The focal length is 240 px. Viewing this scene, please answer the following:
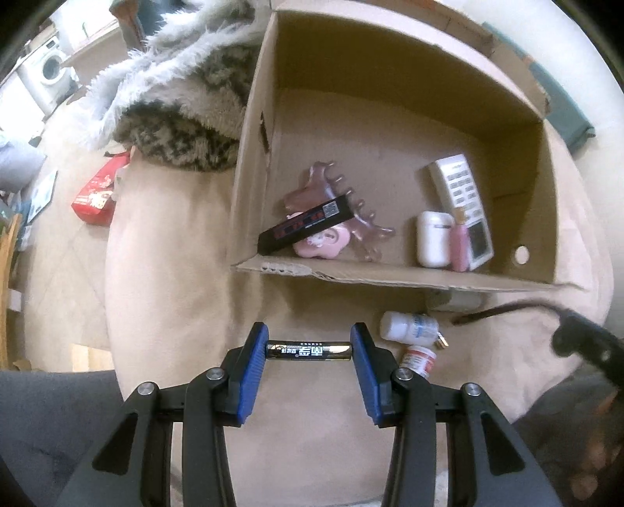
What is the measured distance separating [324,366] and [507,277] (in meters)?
0.22

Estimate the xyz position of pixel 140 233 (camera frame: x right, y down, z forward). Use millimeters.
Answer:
(-166, -31, 193)

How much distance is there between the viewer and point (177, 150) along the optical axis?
0.20m

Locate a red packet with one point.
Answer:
[97,195]

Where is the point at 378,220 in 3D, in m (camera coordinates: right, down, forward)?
(0.065, -0.042, 0.216)

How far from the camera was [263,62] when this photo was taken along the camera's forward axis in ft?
0.34

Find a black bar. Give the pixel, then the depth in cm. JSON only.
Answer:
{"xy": [306, 227], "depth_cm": 18.0}

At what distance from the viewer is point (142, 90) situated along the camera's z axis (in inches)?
5.66

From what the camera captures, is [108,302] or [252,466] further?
[108,302]

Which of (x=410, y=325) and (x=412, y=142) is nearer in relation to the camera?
(x=410, y=325)

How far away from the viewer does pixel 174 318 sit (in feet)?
0.58

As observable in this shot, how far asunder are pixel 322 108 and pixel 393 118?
0.08 meters

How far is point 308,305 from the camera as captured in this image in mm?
193

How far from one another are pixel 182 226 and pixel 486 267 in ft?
1.08

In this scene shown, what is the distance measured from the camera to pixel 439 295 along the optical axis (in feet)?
0.62

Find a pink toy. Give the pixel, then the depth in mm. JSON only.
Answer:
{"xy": [322, 243], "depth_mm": 199}

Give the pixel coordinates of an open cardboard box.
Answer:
(410,274)

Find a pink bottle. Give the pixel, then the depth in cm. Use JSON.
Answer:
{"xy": [458, 243], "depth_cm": 19.6}

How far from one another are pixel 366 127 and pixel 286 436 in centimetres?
29.4

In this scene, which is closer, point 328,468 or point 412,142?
point 328,468

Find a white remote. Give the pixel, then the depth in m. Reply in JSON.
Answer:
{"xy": [463, 202], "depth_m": 0.206}

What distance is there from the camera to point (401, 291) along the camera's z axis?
0.673 ft

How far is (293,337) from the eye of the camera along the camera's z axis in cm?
18.4
